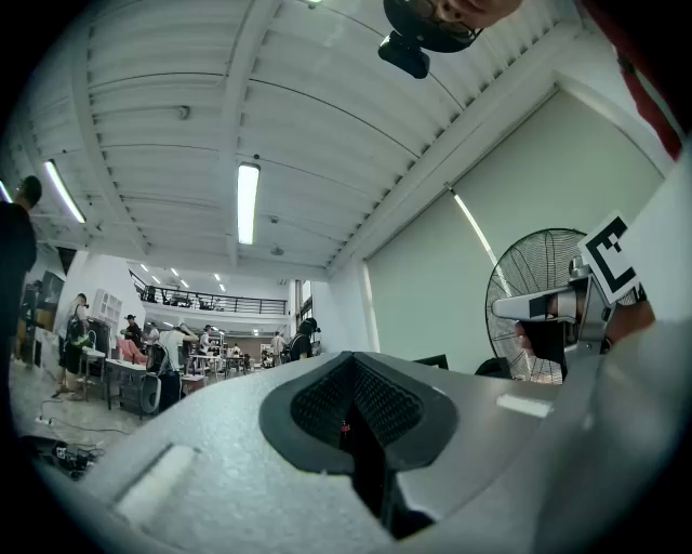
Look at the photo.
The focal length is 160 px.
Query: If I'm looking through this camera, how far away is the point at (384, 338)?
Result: That's 2.24 m.
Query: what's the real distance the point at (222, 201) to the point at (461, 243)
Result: They're about 2.83 m apart.
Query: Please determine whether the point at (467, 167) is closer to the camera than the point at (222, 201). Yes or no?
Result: yes
